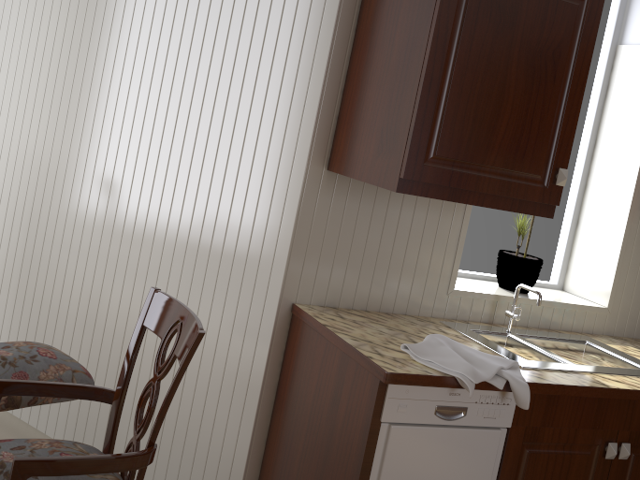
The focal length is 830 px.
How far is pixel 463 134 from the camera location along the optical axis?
230cm

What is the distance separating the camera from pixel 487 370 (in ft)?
7.63

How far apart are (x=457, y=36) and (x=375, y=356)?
896mm

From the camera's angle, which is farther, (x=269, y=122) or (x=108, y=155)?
(x=108, y=155)

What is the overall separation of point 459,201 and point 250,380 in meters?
0.92

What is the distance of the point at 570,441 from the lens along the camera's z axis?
2.52 m

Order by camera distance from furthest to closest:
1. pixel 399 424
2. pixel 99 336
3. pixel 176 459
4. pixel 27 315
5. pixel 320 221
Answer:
1. pixel 27 315
2. pixel 99 336
3. pixel 176 459
4. pixel 320 221
5. pixel 399 424

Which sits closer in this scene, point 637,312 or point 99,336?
point 99,336

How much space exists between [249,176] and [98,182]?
716 mm

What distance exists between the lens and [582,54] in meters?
2.42

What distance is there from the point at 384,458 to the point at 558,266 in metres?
1.55

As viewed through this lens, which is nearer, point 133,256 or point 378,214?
point 378,214

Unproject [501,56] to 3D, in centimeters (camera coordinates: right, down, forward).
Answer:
(51, -51, 230)

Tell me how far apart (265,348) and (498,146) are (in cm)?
98

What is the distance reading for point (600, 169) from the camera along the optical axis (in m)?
3.38

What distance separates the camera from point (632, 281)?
10.9 ft

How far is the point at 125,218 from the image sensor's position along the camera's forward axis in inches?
120

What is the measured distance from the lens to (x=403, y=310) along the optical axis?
9.50ft

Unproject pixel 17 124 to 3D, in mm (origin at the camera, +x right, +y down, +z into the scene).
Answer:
(-1267, -478, 3367)

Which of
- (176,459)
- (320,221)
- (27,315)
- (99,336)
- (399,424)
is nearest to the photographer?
(399,424)

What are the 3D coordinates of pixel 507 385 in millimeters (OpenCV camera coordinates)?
(509, 391, 2340)

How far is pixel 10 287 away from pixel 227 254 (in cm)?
115

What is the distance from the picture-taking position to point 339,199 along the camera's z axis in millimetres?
2697
